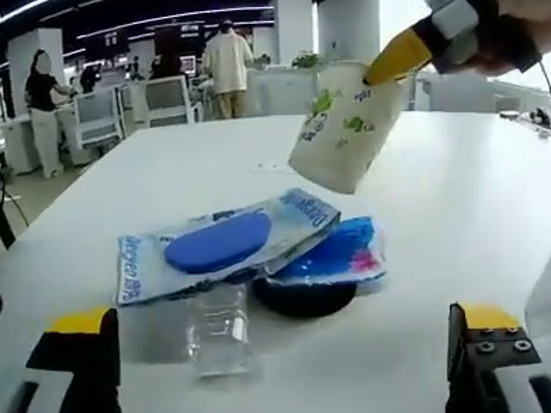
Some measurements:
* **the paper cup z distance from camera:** 19.0 cm
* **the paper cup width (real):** 5.4 cm
